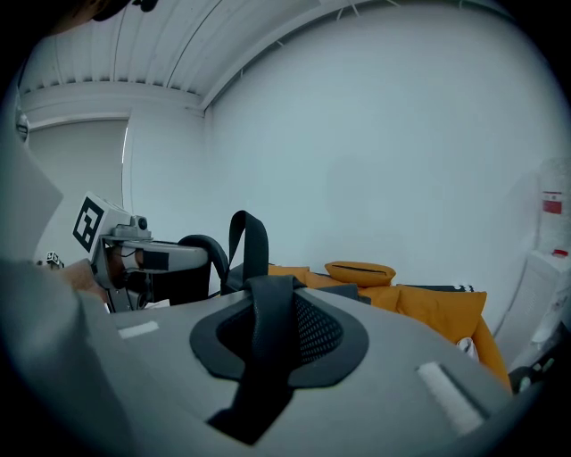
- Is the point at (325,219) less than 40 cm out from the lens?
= no
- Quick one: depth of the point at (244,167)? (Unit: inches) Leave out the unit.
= 45.8
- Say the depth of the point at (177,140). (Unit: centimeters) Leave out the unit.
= 125.2
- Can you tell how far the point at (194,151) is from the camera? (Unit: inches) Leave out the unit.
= 56.4
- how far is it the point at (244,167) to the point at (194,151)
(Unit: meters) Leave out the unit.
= 0.949
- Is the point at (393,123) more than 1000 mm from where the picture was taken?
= no
